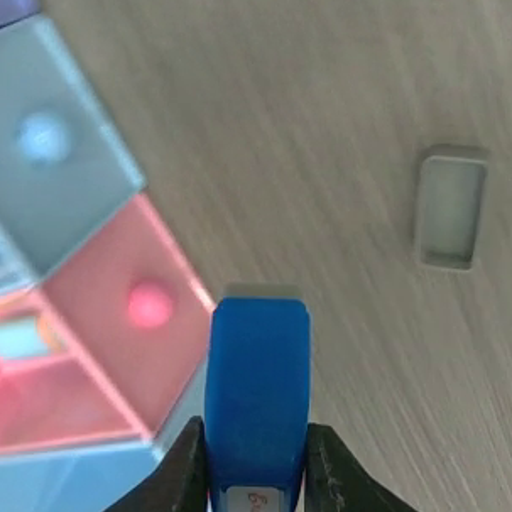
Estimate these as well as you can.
Prompt: Please work out how wide the grey eraser is. (in centimeters) Number only.
Response: 2

Prompt: How far away from the viewer does the grey eraser sit in centimeters? Number only.
Response: 24

Prompt: Depth reading at the blue block in centimeters? Number only.
Response: 13

